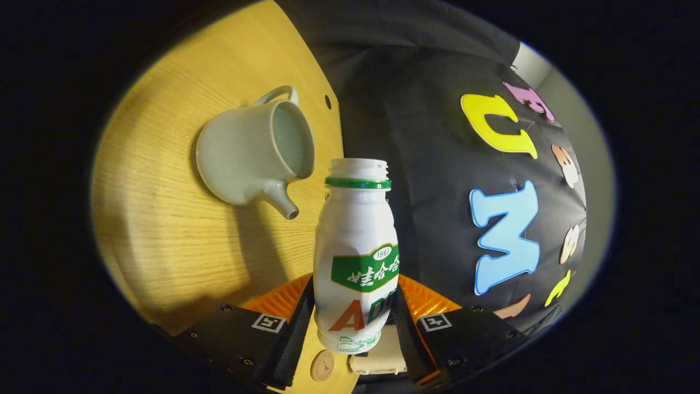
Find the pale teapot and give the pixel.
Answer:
[249, 156]

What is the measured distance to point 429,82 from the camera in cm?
43.1

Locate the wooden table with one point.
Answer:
(164, 218)

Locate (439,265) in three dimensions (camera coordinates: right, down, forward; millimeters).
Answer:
(233, 191, 391)

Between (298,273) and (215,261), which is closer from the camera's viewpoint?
(215,261)

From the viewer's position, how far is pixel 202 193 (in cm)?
12.0

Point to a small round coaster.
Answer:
(322, 365)

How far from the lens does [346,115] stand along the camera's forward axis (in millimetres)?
512

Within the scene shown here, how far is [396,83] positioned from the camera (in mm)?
448

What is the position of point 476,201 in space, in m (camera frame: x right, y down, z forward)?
(0.335, 0.001, 0.383)

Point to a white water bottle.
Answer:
(355, 246)

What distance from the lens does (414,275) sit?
40.8 cm

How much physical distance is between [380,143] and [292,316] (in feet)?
1.667

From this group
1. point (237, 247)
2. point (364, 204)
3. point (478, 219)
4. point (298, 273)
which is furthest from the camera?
point (478, 219)

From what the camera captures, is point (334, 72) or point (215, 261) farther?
point (334, 72)

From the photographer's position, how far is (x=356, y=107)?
0.496 metres

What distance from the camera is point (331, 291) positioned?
0.289 ft

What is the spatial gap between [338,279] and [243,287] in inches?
5.37

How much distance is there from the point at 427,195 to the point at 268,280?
413mm

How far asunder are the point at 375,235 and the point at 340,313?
0.214 ft

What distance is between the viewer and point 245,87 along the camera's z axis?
0.170 metres
